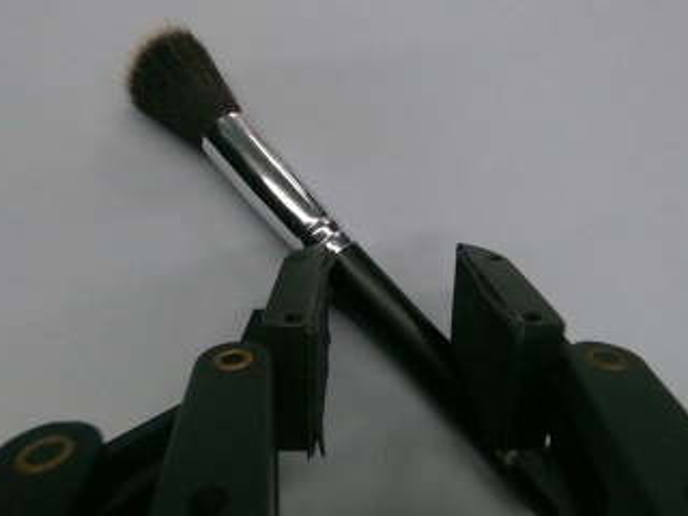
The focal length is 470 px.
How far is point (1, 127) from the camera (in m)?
0.123
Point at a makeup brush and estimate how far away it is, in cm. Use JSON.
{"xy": [181, 93], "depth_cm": 10.5}
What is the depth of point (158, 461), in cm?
6.5
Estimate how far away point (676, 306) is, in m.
0.125
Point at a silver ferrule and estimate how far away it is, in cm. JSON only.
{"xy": [263, 177], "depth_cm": 10.4}
